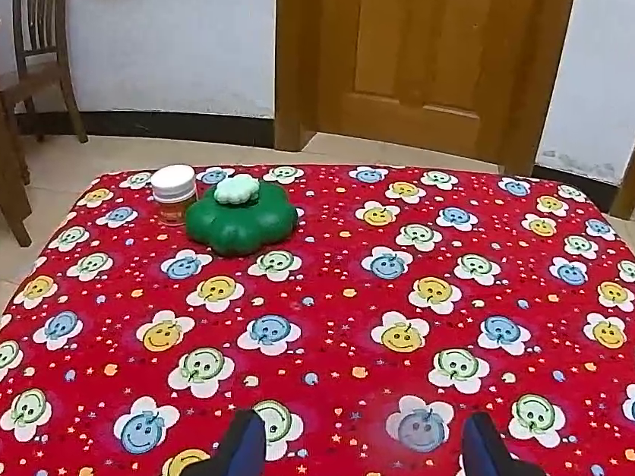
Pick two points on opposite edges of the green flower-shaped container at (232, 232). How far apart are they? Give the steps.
Actual size ~ 9.2 cm
Opposite edges: (186, 226), (296, 213)
Apparent size = sqrt((296 - 186)**2 + (226 - 213)**2) = 111 px
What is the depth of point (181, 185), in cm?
36.8
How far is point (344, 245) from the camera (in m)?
0.377
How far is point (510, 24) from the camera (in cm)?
142.5
